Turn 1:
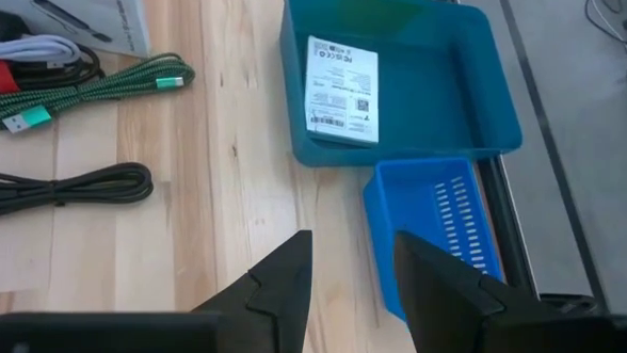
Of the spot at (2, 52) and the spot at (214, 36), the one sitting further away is the spot at (214, 36).
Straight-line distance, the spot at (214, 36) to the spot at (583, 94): 2.44 metres.
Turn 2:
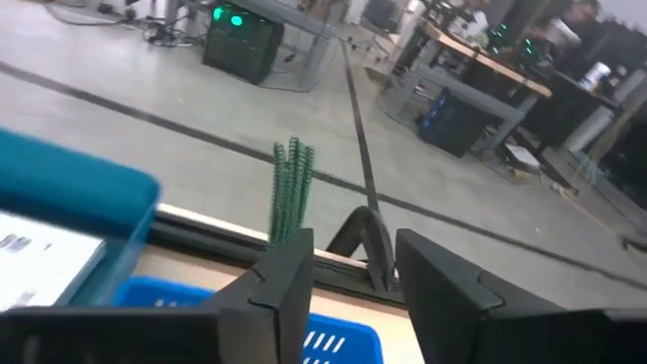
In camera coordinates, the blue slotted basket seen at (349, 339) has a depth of 0.21 metres.
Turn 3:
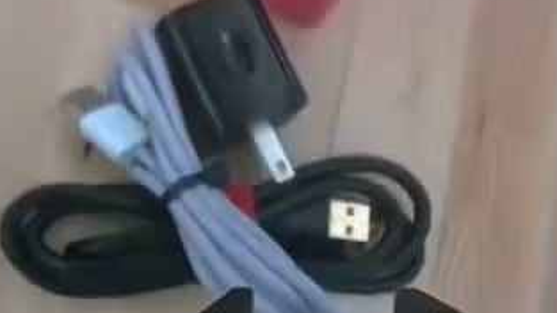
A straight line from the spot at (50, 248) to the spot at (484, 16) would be 0.17 metres long.
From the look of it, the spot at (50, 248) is 0.16 metres from the camera.
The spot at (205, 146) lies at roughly 0.16 metres from the camera.
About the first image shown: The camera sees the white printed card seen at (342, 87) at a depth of 0.38 metres.
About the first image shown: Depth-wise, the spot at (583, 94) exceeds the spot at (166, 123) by 1.71 metres.
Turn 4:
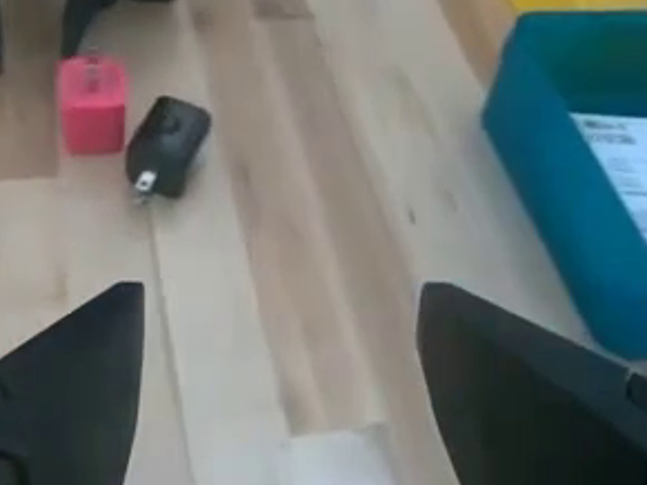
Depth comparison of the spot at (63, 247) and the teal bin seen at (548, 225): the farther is the teal bin seen at (548, 225).
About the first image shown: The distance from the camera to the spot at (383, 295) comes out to 0.34 metres.
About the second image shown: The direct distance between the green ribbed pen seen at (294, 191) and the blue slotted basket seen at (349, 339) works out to 0.11 metres.
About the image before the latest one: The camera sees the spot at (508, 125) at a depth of 0.22 metres.
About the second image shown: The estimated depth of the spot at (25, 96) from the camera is 1.52 metres.
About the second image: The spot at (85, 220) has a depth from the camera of 0.23 metres.
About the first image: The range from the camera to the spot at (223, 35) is 0.38 metres.
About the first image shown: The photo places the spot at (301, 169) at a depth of 0.36 metres.
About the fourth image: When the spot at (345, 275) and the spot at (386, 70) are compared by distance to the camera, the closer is the spot at (345, 275).
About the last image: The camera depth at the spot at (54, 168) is 0.36 metres.
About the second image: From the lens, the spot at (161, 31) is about 2.54 metres away.
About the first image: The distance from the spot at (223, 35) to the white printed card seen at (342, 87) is 0.14 metres.
